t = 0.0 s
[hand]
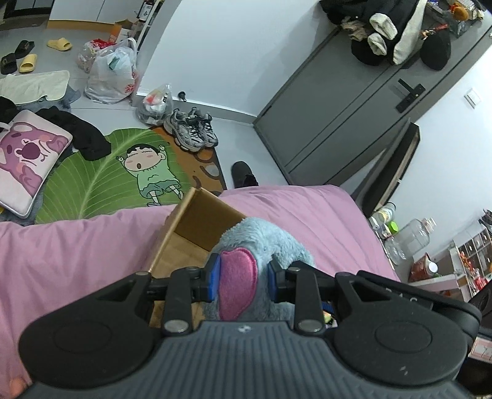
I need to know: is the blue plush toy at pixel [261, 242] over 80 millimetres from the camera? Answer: Yes.
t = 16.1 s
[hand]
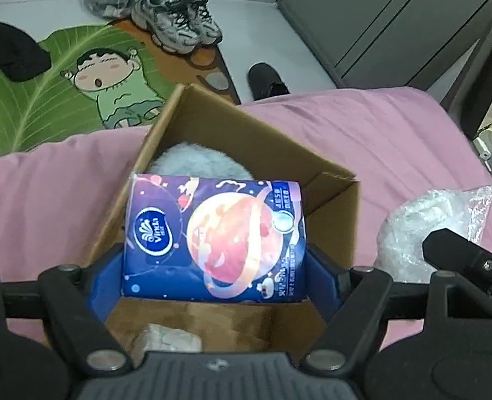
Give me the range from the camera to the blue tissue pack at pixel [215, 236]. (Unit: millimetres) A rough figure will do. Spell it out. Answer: One hundred twenty-eight millimetres.
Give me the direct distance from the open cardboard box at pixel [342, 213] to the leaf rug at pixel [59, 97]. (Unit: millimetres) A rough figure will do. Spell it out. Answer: Seven hundred fifty-six millimetres.
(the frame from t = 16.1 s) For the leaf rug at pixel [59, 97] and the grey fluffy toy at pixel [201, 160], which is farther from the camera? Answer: The leaf rug.
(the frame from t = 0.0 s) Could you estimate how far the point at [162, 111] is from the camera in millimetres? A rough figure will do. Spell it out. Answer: Nine hundred fifty millimetres.
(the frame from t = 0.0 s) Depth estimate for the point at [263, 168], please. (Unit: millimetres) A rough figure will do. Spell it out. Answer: One thousand three hundred forty-nine millimetres.
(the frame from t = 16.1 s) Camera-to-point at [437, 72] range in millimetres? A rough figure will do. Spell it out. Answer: One thousand sixty-three millimetres.
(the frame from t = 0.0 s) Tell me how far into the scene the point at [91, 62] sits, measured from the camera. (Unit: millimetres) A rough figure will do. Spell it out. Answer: Eight hundred thirty-five millimetres.
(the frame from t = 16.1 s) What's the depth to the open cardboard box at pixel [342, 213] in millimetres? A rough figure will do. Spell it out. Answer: Two hundred sixty-eight millimetres.
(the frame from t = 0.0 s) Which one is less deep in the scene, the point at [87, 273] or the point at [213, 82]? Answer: The point at [87, 273].
